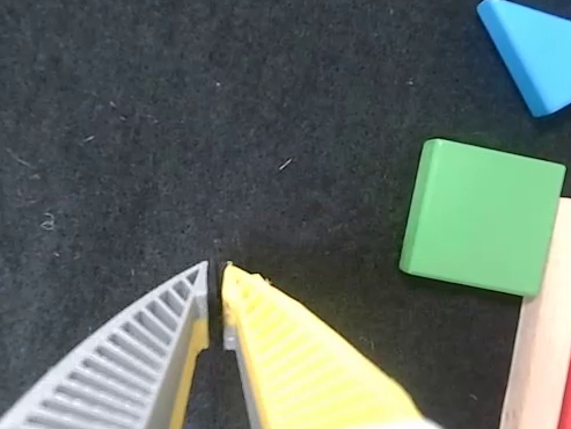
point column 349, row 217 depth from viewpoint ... 5.7 inches
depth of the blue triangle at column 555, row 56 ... 5.6 inches
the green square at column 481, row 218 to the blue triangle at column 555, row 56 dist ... 1.8 inches
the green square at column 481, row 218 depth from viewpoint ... 5.5 inches
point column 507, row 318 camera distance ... 6.0 inches
